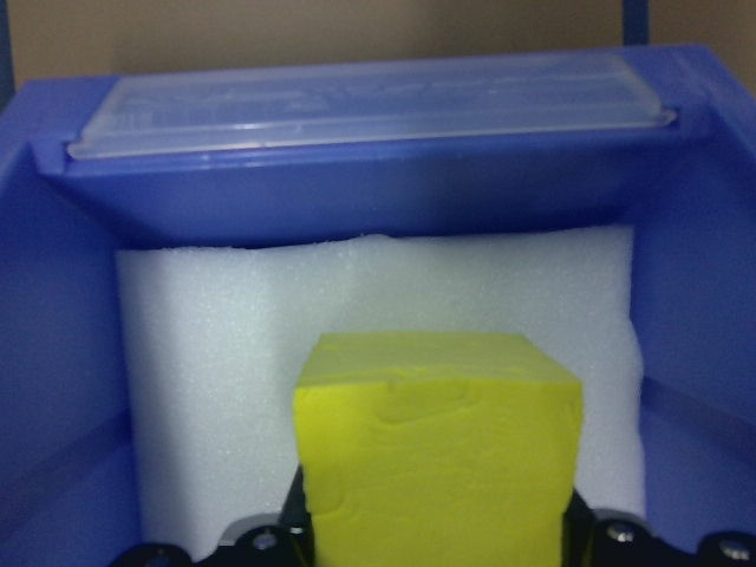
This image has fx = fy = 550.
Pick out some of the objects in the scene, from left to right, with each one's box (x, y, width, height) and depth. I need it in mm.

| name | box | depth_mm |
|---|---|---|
| blue plastic bin | [0, 47, 756, 519] | 144 |
| white foam sheet | [118, 227, 526, 332] | 180 |

